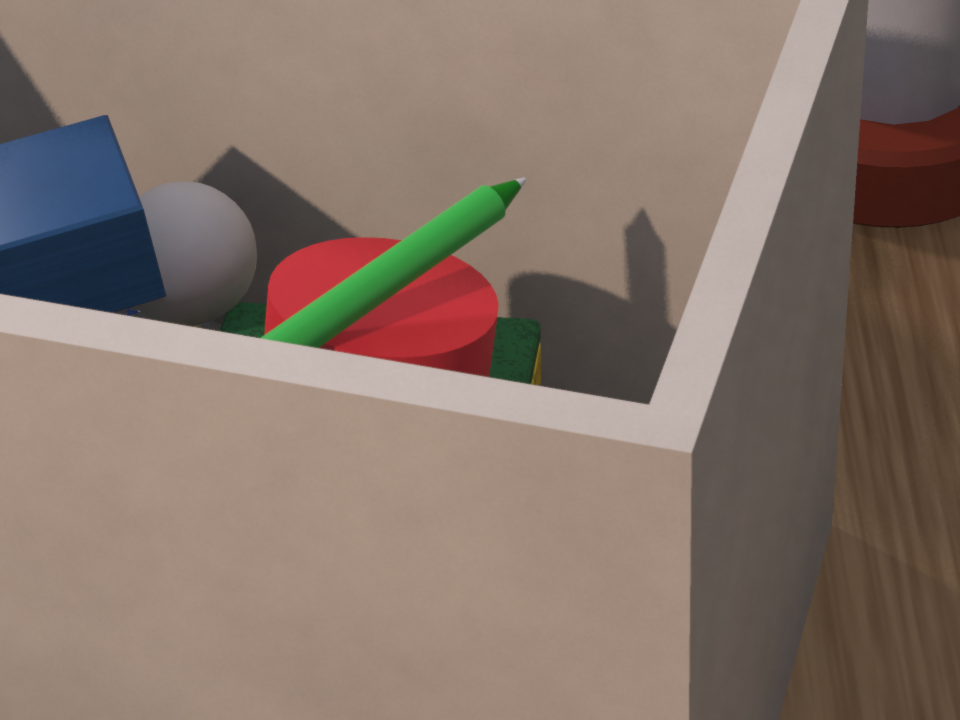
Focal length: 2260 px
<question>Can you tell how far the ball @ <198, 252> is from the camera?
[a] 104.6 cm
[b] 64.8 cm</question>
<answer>b</answer>
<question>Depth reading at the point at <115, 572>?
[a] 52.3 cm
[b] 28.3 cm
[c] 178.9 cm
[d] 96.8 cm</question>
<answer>a</answer>
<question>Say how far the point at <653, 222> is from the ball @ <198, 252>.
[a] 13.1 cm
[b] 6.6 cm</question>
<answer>a</answer>
